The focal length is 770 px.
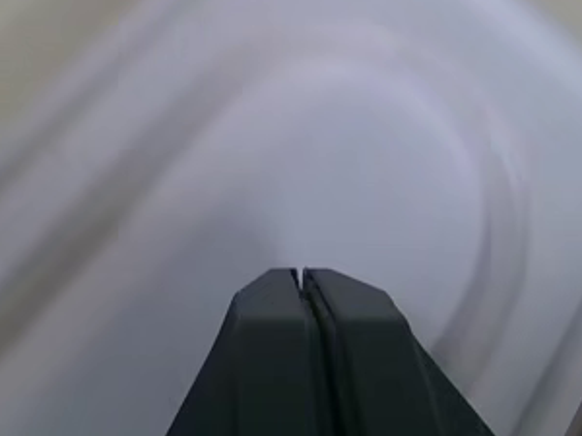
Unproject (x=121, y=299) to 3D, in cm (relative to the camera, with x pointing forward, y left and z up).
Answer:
(10.1, 2.3, -1.1)

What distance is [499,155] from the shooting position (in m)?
0.122

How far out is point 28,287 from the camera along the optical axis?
9.8 cm

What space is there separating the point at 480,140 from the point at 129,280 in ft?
0.193

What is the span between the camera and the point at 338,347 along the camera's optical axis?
73 millimetres

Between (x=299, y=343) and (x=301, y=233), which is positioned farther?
(x=301, y=233)

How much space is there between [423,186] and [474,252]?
0.012 meters

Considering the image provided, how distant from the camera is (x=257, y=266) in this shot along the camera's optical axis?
0.110 metres

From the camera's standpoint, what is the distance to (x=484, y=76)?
5.00 inches

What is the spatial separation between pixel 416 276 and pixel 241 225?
1.05 inches

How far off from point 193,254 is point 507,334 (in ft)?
0.154

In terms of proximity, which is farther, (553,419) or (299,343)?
(553,419)

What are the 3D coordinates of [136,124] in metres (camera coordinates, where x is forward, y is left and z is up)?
(0.114, 0.023, 0.014)

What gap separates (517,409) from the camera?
112mm

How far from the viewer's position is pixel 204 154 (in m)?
0.114

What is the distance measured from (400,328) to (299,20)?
0.224ft

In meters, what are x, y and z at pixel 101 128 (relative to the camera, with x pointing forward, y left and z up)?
(0.112, 0.028, 0.013)

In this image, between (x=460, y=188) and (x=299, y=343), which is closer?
(x=299, y=343)

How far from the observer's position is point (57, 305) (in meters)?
0.098

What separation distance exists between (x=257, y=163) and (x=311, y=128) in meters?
0.011

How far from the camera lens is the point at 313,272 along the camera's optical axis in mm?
92
